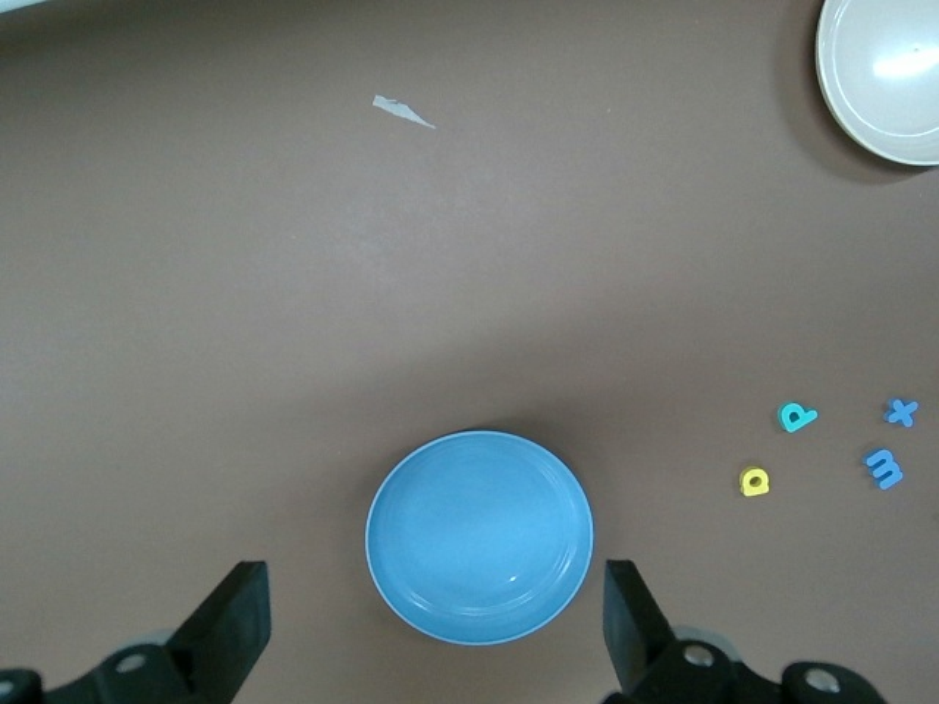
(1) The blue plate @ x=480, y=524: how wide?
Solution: Approx. 7.7 inches.
